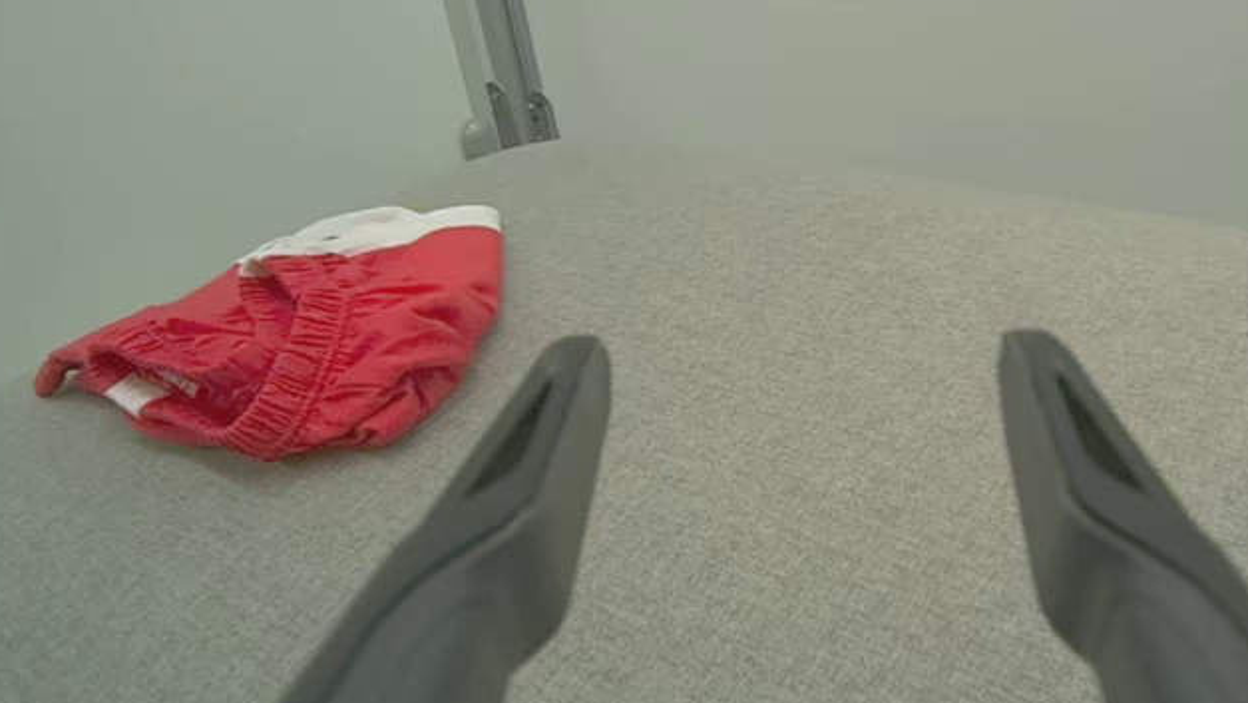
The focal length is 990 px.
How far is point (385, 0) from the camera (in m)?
0.97
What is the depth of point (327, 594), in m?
0.31
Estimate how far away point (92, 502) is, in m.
0.36
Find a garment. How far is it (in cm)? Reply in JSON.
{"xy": [303, 337], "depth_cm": 35.7}
